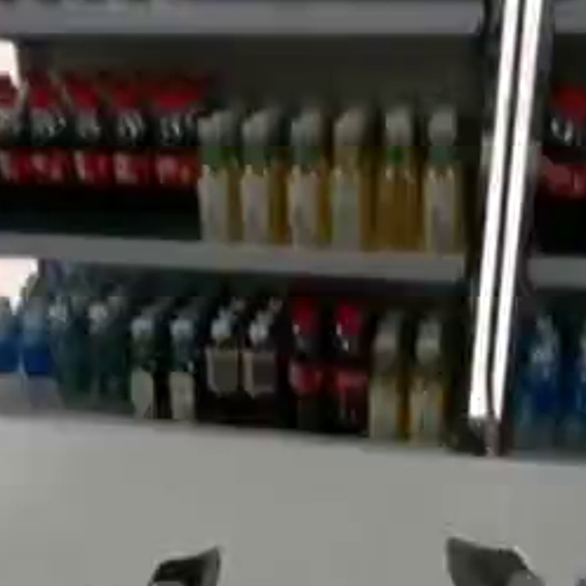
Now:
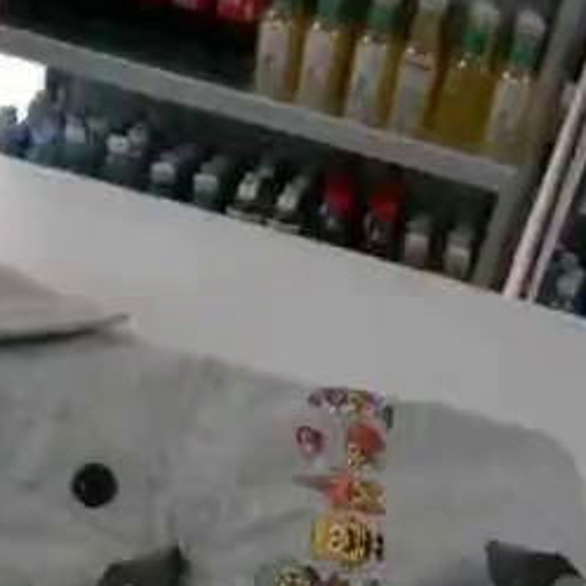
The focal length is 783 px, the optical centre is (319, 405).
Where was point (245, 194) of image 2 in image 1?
[220, 331]
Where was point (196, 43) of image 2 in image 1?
[147, 212]
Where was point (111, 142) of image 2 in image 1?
[92, 311]
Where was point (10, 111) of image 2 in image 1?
[4, 301]
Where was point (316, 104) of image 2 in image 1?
[264, 241]
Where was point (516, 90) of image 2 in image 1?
[443, 186]
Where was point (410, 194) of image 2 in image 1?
[373, 298]
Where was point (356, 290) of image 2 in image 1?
[208, 484]
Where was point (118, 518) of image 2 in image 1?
out of view
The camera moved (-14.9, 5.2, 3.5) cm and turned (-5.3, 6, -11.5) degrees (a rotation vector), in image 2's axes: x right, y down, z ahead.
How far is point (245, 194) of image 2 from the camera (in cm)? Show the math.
In image 1: (220, 331)
Lens distortion: small
Corrected for the turn = (220, 331) rotated by (5.3, -6, 11.5) degrees = (159, 228)
Disparity in x = 159 - 245 = -86 px
Pixels from centre = 159 - 319 = -160 px
Depth = (focal length × move right - pixels from centre × move ahead) / disparity = (783 × (-14.9) - (-160) × 3.5) / (-86) = (-11666.7 - (-560)) / (-86) = -11106.7 / (-86) = 129.1 cm
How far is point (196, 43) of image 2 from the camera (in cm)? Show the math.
In image 1: (147, 212)
Lens distortion: small
Corrected for the turn = (147, 212) rotated by (5.3, -6, 11.5) degrees = (105, 86)
Disparity in x = 105 - 196 = -91 px
Pixels from centre = 105 - 319 = -214 px
Depth = (focal length × move right - pixels from centre × move ahead) / disparity = (783 × (-14.9) - (-214) × 3.5) / (-91) = (-11666.7 - (-749)) / (-91) = -10917.7 / (-91) = 120.0 cm
